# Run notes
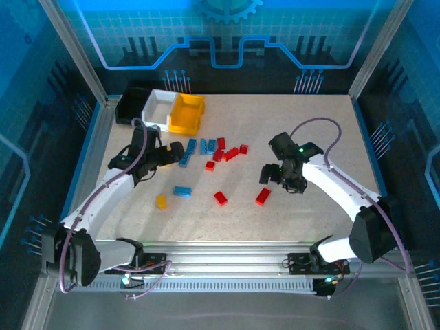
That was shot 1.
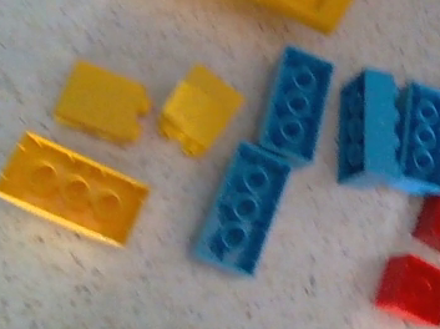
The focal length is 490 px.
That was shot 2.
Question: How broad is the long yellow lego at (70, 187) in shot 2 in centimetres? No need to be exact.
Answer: 3

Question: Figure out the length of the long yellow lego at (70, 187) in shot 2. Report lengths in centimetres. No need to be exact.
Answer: 6

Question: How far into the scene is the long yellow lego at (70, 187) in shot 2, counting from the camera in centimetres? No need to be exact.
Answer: 22

